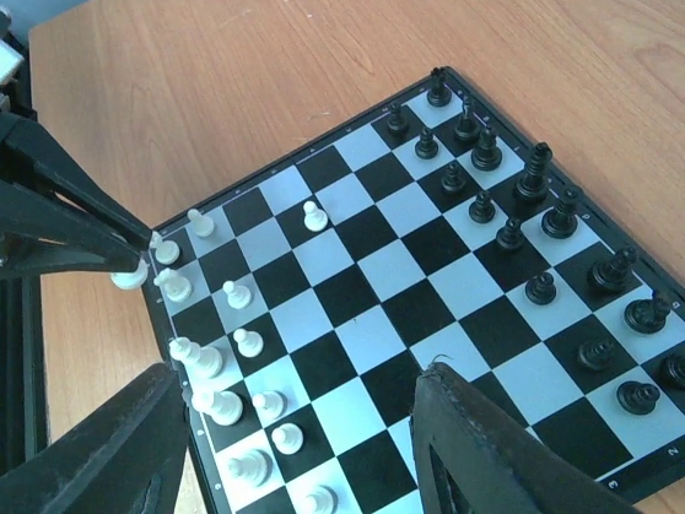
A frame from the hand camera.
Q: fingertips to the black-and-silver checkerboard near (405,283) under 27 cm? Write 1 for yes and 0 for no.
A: 1
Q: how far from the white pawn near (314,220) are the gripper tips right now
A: About 23.4 cm.
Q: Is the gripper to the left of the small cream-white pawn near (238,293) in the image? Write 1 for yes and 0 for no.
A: 0
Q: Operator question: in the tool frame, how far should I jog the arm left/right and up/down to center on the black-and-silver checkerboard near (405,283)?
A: Right: 6.5 cm; down: 9.2 cm.
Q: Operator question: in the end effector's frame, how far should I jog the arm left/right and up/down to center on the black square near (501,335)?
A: Right: 11.2 cm; down: 10.2 cm.
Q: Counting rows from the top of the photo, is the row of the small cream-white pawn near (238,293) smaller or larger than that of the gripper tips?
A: Smaller.
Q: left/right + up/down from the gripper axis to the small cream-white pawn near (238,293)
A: Left: 4.0 cm; down: 10.9 cm.
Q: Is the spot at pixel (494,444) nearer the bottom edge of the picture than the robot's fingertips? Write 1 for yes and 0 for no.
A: 1.
